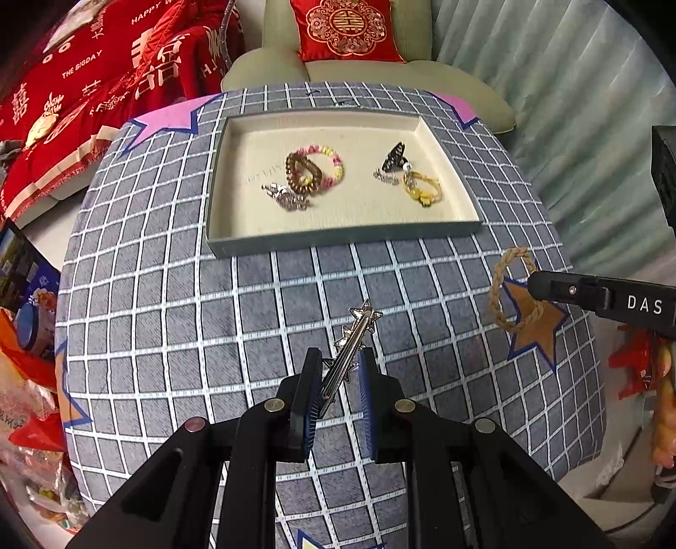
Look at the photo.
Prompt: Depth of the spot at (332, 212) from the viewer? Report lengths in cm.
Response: Close to 26.8 cm.

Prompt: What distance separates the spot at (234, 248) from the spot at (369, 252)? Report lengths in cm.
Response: My estimate is 13.1 cm.

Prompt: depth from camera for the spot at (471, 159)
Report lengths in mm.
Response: It's roughly 358 mm from the lens.

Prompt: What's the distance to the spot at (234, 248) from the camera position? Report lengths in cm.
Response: 22.2 cm, roughly.

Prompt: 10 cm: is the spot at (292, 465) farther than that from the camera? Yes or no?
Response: Yes

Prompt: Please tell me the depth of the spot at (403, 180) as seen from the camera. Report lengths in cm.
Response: Maybe 29.6 cm.

